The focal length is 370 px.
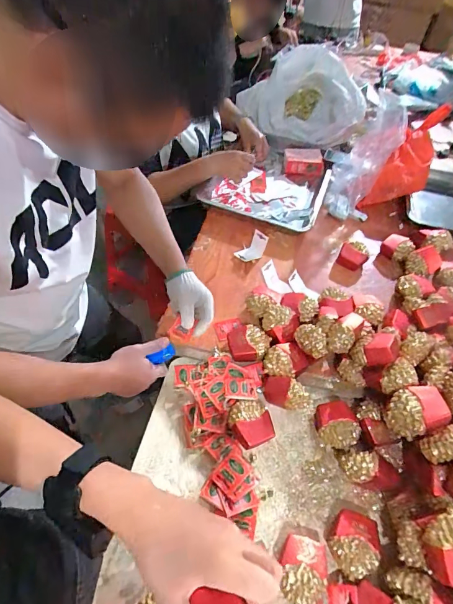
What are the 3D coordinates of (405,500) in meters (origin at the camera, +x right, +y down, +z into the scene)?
(0.284, 0.316, 0.580)

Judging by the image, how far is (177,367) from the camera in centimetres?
72.2

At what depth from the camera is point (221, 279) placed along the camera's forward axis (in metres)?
0.87

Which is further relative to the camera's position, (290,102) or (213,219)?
(290,102)

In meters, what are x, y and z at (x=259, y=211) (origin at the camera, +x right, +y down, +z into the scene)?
(0.093, -0.260, 1.043)

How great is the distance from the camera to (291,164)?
1.19m

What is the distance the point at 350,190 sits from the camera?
1054mm

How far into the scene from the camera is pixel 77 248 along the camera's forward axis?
23.53 inches

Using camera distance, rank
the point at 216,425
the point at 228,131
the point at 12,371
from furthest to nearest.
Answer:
1. the point at 228,131
2. the point at 216,425
3. the point at 12,371

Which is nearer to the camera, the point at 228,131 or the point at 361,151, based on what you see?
the point at 361,151

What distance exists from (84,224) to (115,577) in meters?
0.53

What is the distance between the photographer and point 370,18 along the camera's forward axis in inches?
87.74

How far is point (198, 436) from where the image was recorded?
63.8cm

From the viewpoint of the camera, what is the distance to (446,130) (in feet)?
5.07

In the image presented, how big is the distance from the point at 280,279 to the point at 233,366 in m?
0.29

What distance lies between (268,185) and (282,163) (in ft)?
0.64

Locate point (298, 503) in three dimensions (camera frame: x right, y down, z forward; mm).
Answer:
(119, 332, 600)

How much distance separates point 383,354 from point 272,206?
58.5 centimetres

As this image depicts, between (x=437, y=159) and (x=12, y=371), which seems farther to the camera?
(x=437, y=159)

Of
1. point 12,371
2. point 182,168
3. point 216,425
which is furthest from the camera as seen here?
point 182,168

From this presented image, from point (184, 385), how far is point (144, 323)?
44.7cm

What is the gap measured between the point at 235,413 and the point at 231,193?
684mm

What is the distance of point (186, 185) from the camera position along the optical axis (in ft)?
3.44
